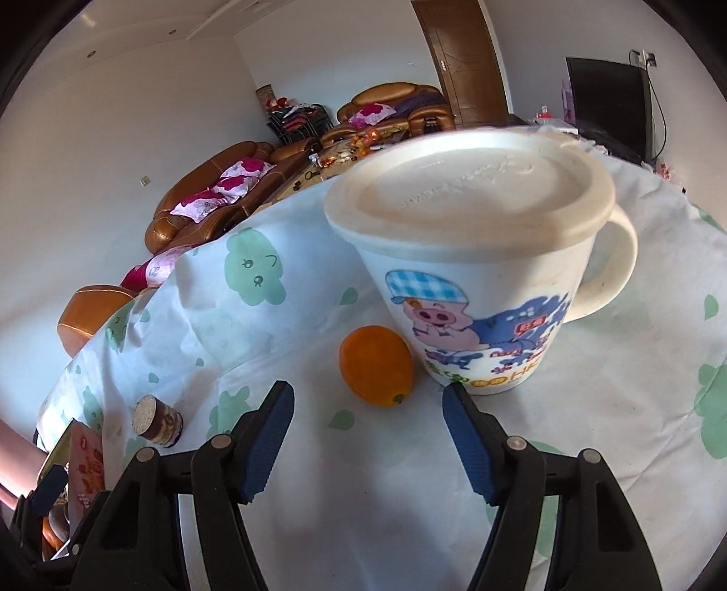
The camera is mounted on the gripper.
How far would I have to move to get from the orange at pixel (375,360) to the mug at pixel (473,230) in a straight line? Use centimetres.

8.2 cm.

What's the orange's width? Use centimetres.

3.5 cm.

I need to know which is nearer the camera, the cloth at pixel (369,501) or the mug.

The mug.

